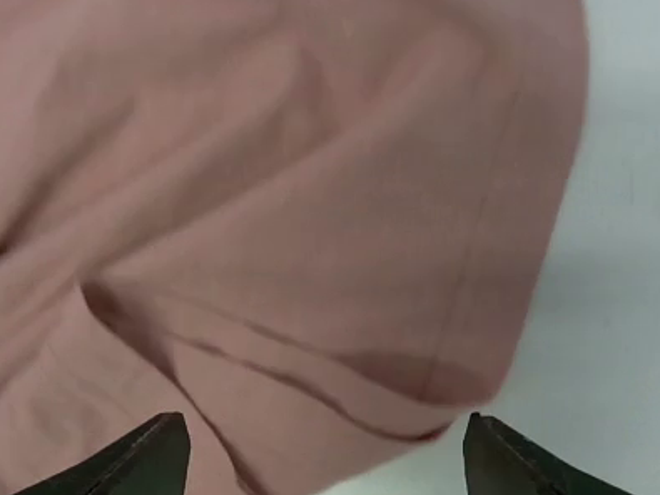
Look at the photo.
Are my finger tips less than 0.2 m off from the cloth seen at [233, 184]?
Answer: yes
